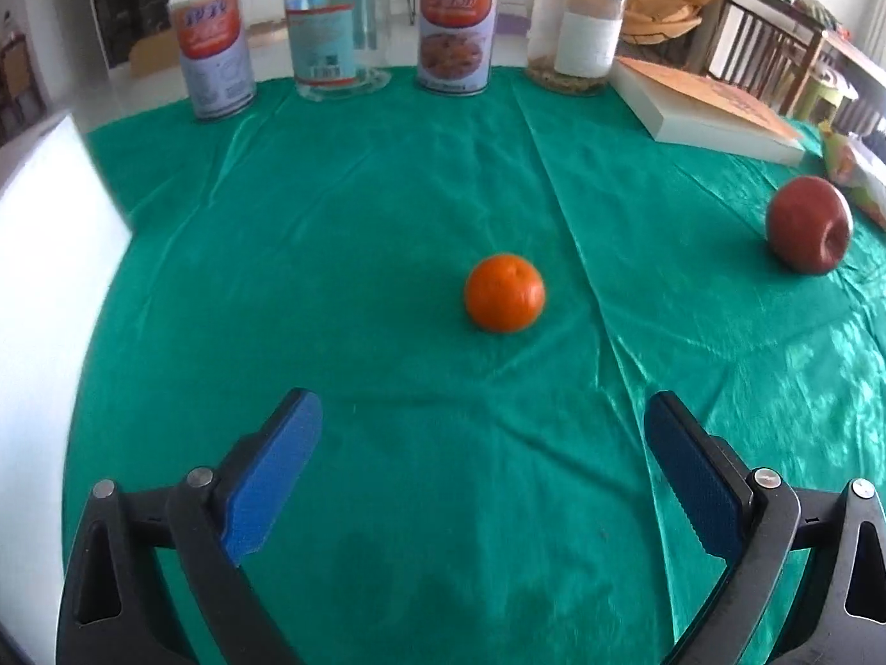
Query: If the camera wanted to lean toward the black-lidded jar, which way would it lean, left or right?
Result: right
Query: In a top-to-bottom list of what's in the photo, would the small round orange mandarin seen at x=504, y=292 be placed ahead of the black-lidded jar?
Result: no
